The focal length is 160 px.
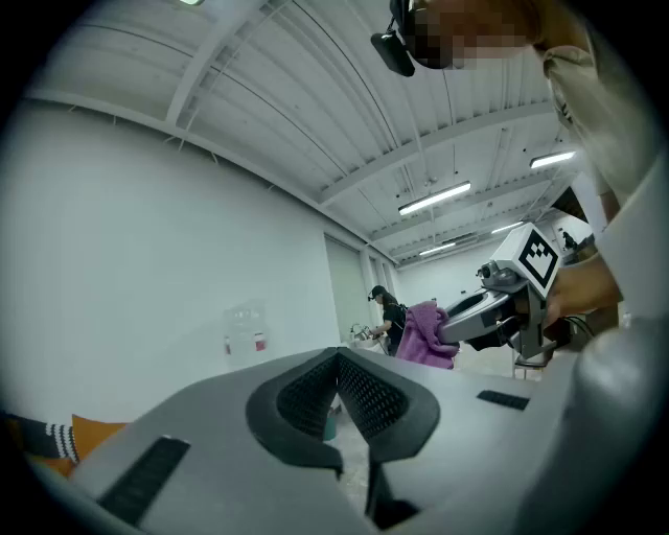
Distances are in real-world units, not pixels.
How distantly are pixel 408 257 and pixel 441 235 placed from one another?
1.29m

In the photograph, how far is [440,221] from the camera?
11.462 feet

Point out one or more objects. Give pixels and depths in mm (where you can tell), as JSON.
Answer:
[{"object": "water dispenser", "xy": [246, 329]}, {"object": "purple cloth", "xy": [423, 335], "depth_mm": 176}]

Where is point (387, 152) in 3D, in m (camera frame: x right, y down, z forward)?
(0.677, -1.471, 1.689)

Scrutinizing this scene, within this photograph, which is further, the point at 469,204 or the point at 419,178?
the point at 469,204

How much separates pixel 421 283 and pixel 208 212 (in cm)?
570.5

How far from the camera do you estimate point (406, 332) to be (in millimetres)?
199

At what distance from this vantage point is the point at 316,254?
2.19 meters

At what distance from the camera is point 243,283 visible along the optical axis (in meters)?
1.20

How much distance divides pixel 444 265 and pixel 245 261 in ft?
18.49

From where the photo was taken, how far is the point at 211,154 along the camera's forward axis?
116.8cm

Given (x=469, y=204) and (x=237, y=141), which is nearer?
(x=237, y=141)

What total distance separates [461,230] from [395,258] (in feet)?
7.42

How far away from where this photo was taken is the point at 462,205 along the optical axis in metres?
2.80

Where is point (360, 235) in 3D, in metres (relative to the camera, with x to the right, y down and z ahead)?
(0.569, -0.694, 3.378)

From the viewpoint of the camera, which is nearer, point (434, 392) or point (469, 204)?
point (434, 392)

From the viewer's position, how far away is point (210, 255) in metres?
1.03

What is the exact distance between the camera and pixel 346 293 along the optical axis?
113.17 inches
